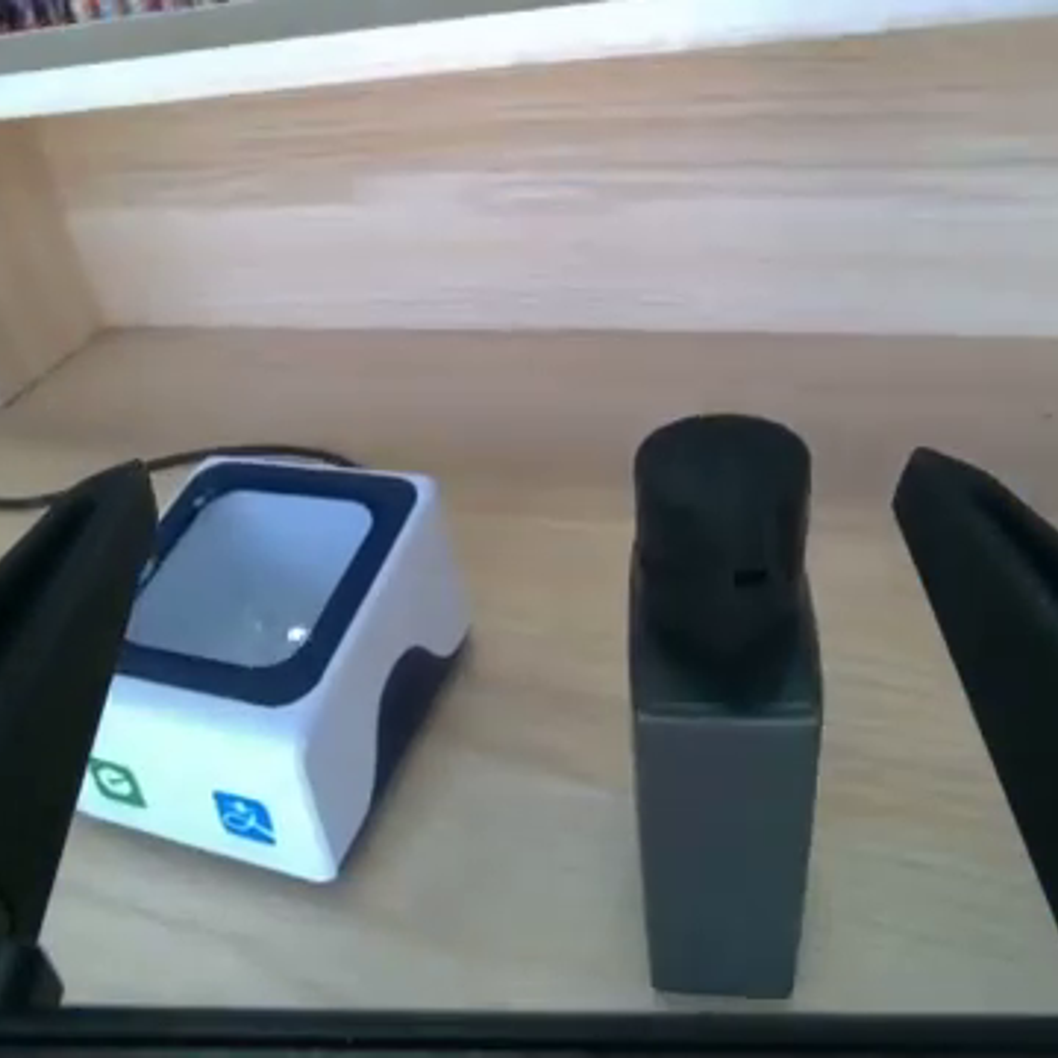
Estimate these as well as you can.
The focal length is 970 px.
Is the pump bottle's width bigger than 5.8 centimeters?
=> no
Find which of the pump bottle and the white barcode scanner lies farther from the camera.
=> the white barcode scanner
